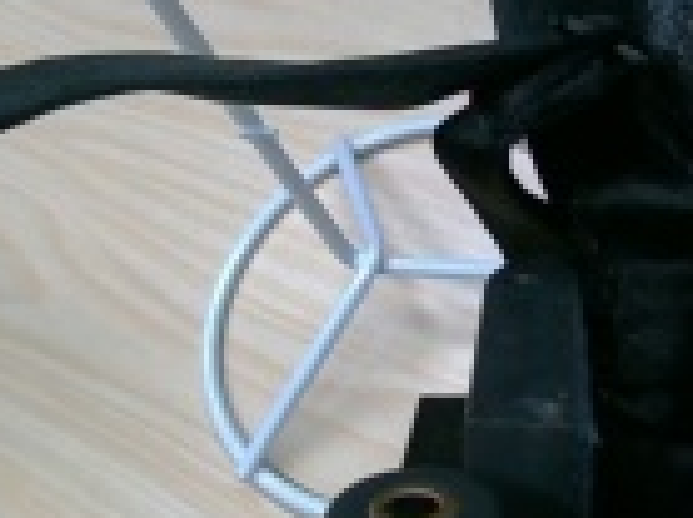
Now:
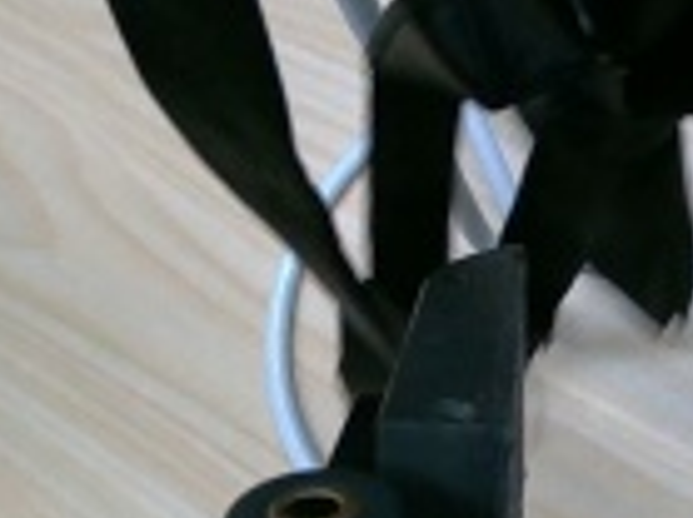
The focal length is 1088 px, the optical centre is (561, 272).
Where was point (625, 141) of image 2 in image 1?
moved
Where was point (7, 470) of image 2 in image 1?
[7, 467]
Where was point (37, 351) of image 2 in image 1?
[29, 377]
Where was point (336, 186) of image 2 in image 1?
[256, 233]
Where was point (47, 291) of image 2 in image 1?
[37, 332]
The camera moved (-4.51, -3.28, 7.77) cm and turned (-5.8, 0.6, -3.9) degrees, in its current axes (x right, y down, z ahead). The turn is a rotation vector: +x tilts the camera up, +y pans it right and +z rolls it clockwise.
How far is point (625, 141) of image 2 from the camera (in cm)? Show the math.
Same point in image 1: it moved, so can't triangulate
Depth ≈ 15.5 cm
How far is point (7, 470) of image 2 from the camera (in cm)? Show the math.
Same point in image 1: (7, 467)
Lens distortion: small
Without the rotation = (7, 467) rotated by (5.8, -0.6, 3.9) degrees = (-9, 318)
Disparity in y = 318 − 470 = -152 px
Pixels from centre = 318 − 272 = 46 px
Depth = (focal length × move down − pixels from centre × move ahead) / disparity = (1088 × (-3.28) − 46 × 7.77) / (-152) = (-3568.64 − 357.42) / (-152) = -3926.06 / (-152) = 25.8 cm
